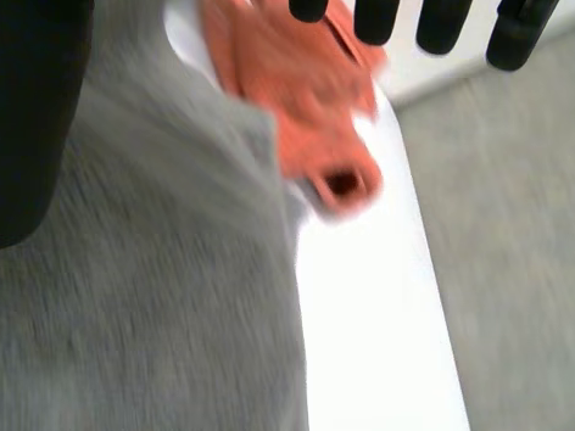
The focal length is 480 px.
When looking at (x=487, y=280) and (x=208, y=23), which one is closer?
(x=208, y=23)

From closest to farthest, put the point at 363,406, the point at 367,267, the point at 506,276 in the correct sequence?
the point at 363,406
the point at 367,267
the point at 506,276

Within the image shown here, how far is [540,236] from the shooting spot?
652 mm

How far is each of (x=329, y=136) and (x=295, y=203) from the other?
0.07m

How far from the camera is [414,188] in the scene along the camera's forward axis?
0.81 m

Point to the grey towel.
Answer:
(148, 385)

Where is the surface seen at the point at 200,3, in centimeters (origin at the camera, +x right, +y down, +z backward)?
(-6.5, -16.0, -35.7)

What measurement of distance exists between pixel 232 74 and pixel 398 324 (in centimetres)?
29.5

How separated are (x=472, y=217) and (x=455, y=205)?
3.6 cm

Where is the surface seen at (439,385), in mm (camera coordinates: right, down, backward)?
(172, 192, -542)

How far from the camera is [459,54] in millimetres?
821

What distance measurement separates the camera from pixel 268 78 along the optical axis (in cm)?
37.5

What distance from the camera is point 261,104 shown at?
0.37 metres

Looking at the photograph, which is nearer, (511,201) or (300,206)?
(300,206)

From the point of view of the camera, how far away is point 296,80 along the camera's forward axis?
1.288ft

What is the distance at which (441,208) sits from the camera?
29.87 inches

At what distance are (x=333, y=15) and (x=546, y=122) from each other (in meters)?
0.47

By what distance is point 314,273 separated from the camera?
0.36 m
